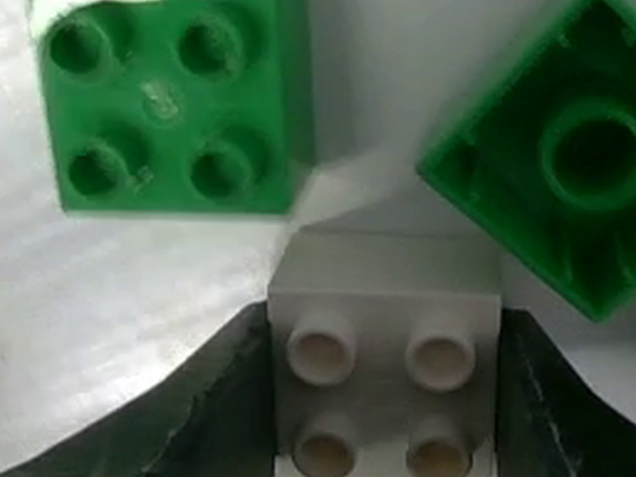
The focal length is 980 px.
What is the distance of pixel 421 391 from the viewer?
0.14 metres

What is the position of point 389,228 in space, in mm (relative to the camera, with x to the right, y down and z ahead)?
(11, -2, 147)

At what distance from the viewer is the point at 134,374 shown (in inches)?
6.56

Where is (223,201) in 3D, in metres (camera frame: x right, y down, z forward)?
(-0.012, -0.005, 0.127)

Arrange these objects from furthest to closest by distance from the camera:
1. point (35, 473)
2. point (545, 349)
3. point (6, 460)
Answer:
point (6, 460), point (545, 349), point (35, 473)

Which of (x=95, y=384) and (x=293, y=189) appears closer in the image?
(x=293, y=189)

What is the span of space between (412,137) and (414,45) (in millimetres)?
14

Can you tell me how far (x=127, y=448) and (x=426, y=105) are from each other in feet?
0.22

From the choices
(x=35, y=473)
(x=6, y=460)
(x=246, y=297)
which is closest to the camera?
(x=35, y=473)

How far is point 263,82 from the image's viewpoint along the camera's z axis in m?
0.12

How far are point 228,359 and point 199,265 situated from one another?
39mm

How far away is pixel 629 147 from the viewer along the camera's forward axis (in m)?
0.12

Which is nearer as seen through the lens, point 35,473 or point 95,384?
point 35,473

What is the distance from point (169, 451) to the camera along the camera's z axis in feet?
0.30

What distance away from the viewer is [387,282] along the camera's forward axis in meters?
0.14

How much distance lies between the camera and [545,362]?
11.5cm

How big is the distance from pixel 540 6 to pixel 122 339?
8.6cm

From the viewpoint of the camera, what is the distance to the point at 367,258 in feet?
0.46

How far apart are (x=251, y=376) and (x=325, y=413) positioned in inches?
0.83

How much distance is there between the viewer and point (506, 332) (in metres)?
0.13

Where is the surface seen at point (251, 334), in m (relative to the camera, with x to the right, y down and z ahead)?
(-0.009, 0.013, 0.131)
